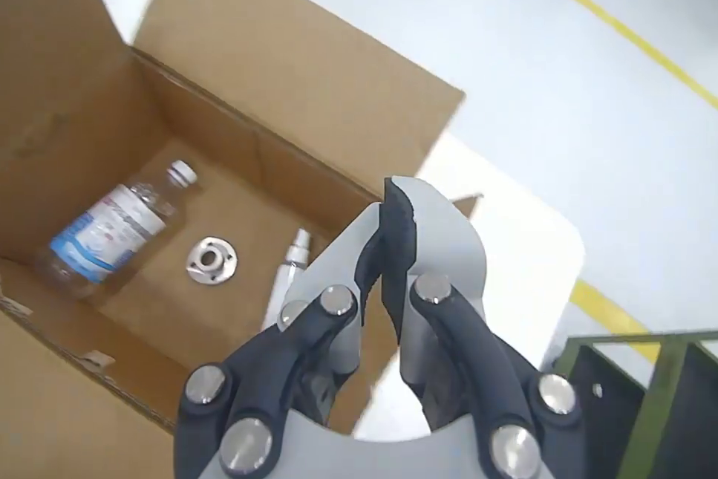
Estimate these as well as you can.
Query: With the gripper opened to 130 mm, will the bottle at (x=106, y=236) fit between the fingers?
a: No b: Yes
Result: b
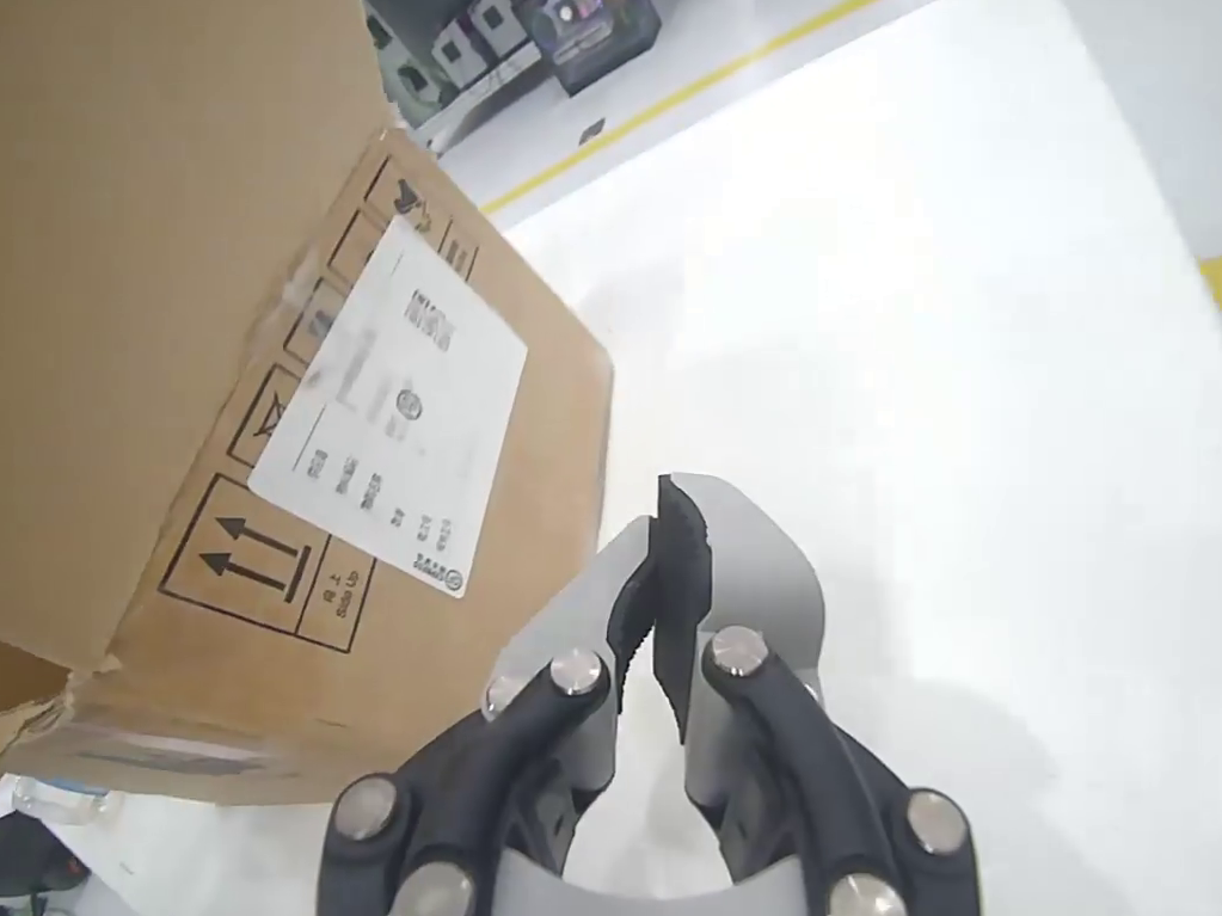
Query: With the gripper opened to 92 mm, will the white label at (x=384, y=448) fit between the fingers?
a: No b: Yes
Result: b
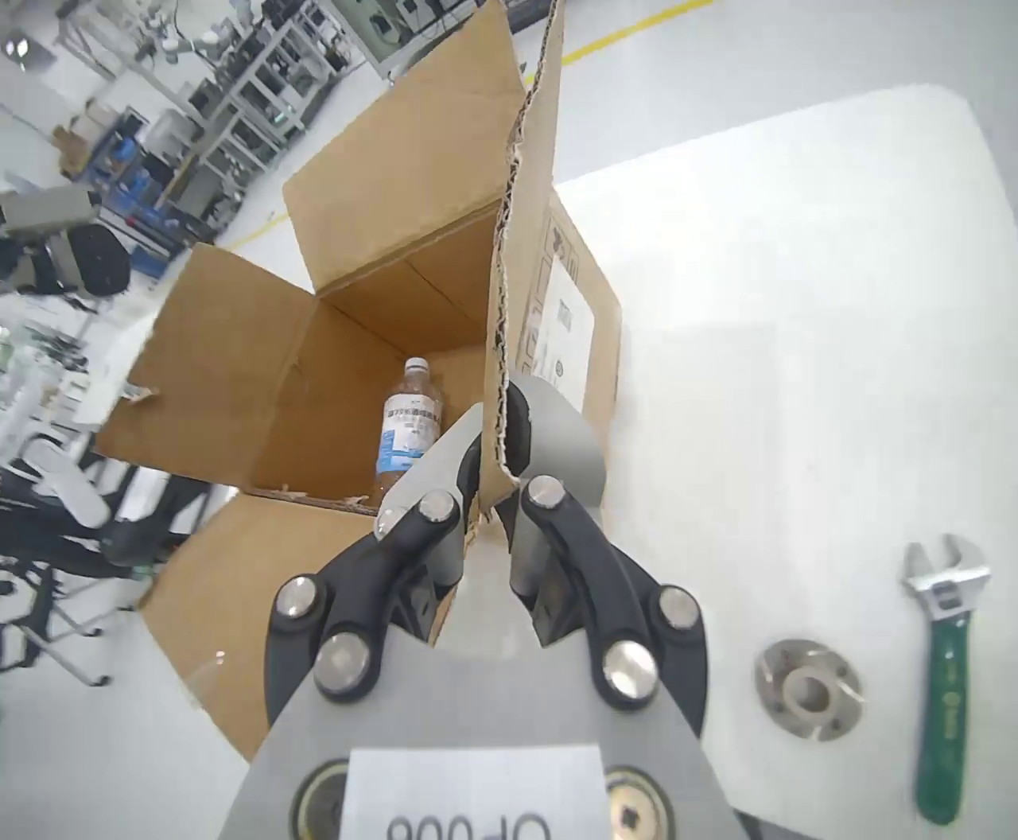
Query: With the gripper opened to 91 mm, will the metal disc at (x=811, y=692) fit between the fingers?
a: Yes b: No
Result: a
